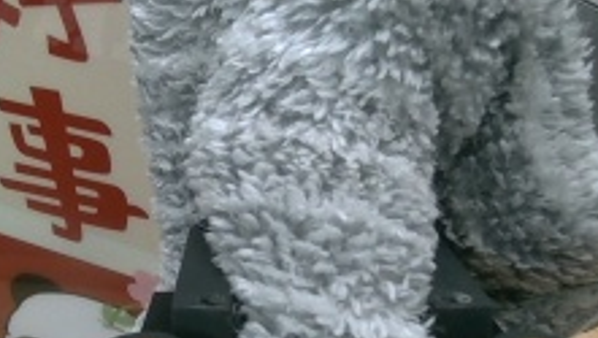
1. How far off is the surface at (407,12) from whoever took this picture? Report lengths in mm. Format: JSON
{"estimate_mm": 80}
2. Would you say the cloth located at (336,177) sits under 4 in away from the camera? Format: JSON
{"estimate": true}
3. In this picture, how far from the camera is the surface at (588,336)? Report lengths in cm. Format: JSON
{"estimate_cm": 32.7}
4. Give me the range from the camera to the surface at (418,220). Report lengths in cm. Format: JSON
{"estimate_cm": 8.1}
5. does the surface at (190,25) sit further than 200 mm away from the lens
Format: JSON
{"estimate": false}
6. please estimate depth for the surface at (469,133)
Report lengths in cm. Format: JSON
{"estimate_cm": 8.8}
